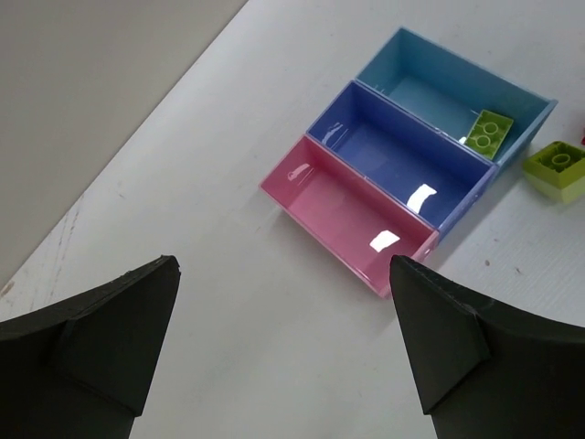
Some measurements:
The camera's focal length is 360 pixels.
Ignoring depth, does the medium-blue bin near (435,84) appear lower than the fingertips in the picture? no
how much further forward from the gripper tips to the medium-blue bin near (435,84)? 11.4 inches
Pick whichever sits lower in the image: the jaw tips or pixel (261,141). the jaw tips
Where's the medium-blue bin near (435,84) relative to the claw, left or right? right
